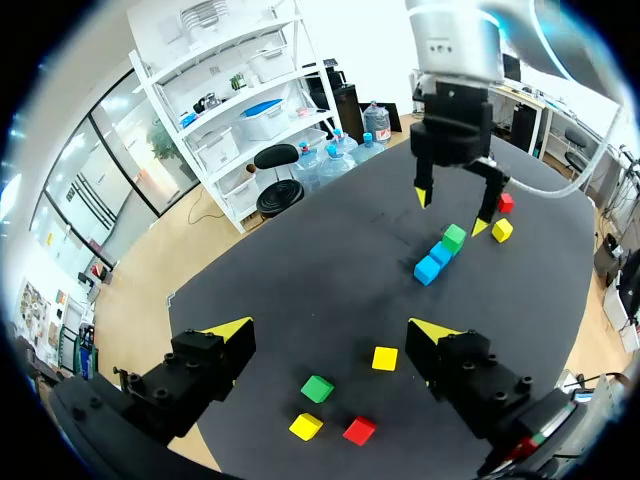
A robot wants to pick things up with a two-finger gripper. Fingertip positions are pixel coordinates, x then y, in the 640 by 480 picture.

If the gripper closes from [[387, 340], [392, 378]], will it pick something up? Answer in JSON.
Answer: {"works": true}

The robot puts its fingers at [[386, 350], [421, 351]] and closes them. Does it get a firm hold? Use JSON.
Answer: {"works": false, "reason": "finger_hits_object"}

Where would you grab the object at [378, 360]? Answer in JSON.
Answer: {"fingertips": [[367, 358], [402, 361]]}

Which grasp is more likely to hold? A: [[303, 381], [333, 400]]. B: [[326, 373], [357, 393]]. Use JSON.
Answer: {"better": "A", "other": "finger_hits_object"}

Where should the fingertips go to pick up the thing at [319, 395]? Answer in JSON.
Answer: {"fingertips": [[306, 378], [334, 399]]}

